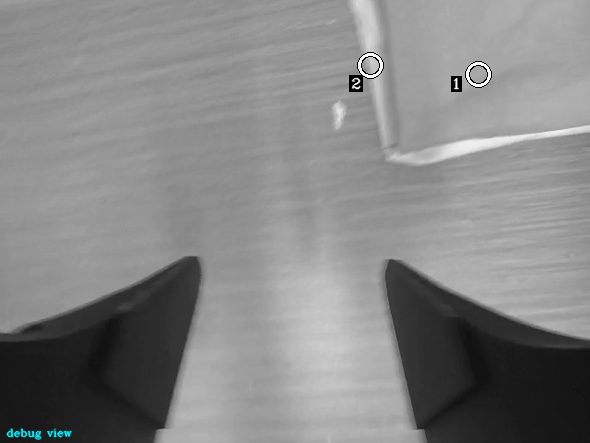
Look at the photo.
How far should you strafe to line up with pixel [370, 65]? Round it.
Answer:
Estimate: 8 centimetres to the right.
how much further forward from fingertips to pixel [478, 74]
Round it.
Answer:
About 23 centimetres along the axis.
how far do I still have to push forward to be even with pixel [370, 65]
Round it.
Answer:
About 28 centimetres along the axis.
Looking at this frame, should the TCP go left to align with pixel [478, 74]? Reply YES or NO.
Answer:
NO
